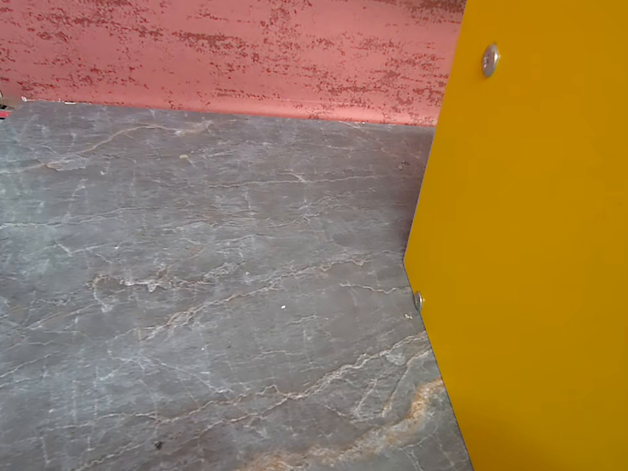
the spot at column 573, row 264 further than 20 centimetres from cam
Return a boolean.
false
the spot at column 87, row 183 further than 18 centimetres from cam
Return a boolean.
true
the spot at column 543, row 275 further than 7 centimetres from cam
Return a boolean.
true
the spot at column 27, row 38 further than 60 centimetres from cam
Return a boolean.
false
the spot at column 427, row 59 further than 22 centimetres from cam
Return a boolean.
true
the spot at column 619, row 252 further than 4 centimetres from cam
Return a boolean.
true
